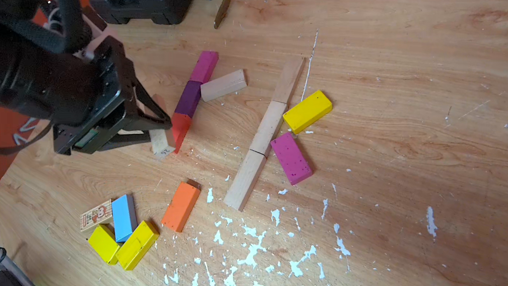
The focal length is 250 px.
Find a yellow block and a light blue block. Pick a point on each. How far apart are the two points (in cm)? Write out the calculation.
Yellow block: pixel (308, 111), depth ≈ 32.7 cm
Light blue block: pixel (123, 218), depth ≈ 36.5 cm
Difference across the image ≈ 29.9 cm
Depth difference = 36.5 - 32.7 = 3.8 cm
Distance = √(difference across the image² + depth difference²) = √(29.9² + 3.8²) = 30.1 cm
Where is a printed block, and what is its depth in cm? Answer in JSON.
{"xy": [95, 216], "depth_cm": 38.5}
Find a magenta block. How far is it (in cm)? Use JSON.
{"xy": [292, 159], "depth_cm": 31.0}
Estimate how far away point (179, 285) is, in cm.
31.5
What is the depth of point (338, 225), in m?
0.279
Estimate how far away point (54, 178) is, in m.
0.470
